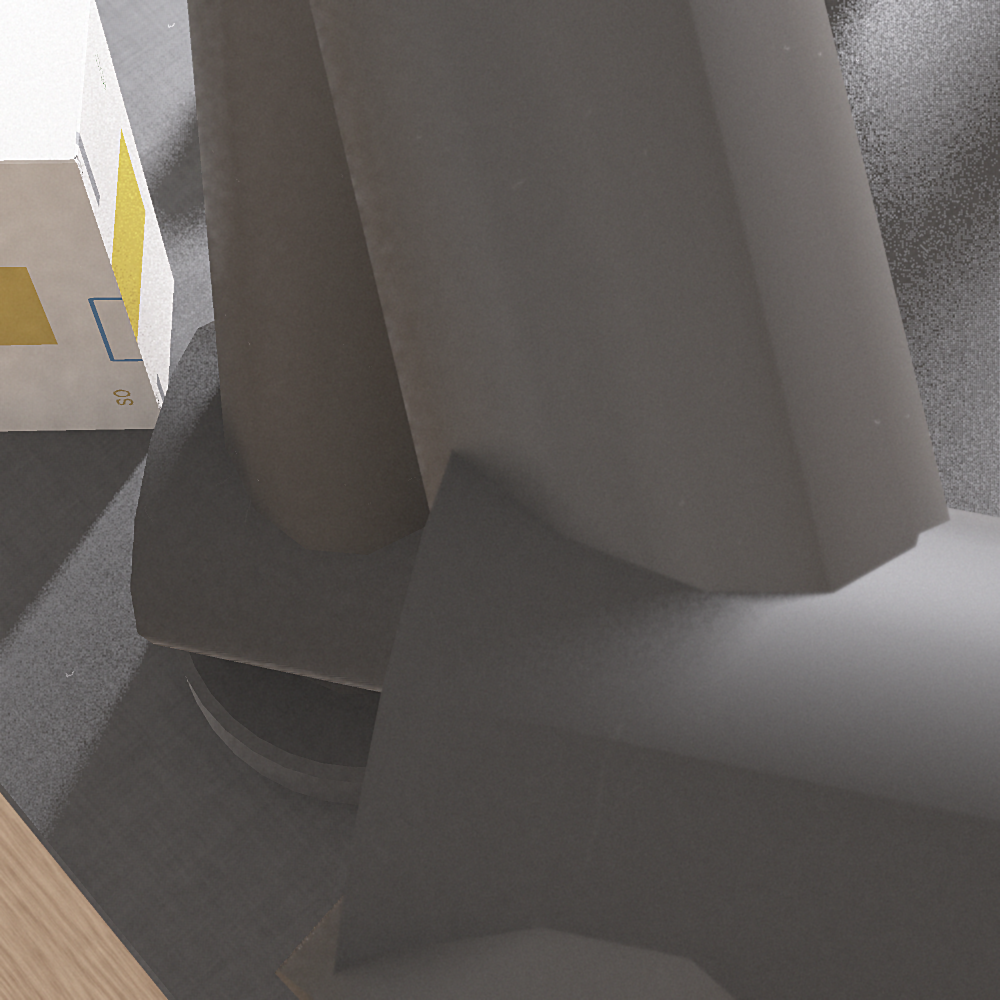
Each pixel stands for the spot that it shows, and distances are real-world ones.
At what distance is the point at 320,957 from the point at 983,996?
0.09m

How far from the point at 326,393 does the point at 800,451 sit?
24.6cm

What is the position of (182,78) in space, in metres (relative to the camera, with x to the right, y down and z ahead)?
(-0.129, -0.171, 0.790)

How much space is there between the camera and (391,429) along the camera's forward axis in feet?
1.70

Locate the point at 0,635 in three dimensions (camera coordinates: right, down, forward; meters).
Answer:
(-0.177, 0.048, 0.690)

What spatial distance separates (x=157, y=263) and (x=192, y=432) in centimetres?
16.3

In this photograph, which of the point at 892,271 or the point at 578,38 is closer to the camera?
the point at 578,38

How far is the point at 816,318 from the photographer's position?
28.3cm

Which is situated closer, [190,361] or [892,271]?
[190,361]

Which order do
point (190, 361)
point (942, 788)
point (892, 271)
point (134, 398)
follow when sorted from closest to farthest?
point (942, 788)
point (190, 361)
point (134, 398)
point (892, 271)

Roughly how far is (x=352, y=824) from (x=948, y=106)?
0.38 meters

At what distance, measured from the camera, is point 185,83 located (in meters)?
0.79

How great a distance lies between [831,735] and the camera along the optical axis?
10.43 inches

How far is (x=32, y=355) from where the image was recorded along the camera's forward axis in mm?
671

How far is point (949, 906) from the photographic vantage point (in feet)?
0.85

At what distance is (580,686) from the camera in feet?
0.88

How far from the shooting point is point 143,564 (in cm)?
57.1

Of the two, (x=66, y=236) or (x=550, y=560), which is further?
(x=66, y=236)

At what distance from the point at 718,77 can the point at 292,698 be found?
0.40 metres

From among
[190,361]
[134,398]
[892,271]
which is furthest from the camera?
[892,271]

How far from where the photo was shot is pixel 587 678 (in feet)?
0.88

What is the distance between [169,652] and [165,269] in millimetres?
146

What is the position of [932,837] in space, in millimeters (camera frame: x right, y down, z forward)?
(58, 45, 261)
